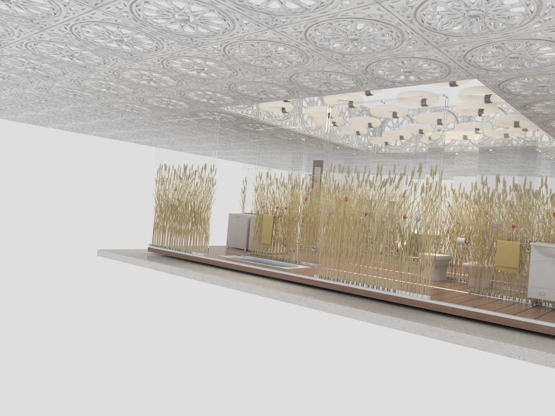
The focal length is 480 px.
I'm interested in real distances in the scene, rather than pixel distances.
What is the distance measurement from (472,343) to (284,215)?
15.9 ft

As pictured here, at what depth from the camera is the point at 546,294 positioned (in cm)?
602

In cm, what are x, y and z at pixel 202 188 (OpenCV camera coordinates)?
(-139, -37, 898)

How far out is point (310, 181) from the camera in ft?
29.3

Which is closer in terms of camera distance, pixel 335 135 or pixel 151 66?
pixel 151 66

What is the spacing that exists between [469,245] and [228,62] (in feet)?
16.7

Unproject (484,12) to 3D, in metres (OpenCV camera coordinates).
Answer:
(2.56, -2.42, 5.95)

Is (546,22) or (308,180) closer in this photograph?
(546,22)

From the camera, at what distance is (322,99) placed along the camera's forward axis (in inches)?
462

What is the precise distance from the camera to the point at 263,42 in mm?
5283

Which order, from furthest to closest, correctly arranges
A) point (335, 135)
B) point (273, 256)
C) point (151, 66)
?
point (273, 256) → point (335, 135) → point (151, 66)

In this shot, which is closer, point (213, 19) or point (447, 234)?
point (213, 19)

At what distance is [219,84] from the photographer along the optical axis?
7.29 meters

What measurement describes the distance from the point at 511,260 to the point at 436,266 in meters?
1.70

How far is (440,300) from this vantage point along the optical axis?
19.9ft

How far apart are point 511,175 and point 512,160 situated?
21cm

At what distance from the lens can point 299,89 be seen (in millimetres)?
7155

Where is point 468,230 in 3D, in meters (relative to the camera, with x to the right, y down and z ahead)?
(3.27, 0.38, 8.22)

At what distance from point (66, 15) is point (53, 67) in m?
2.41

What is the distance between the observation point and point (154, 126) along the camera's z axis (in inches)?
473

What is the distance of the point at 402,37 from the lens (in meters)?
4.81

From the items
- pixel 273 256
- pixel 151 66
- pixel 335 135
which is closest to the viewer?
pixel 151 66

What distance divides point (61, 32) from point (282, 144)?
475 cm
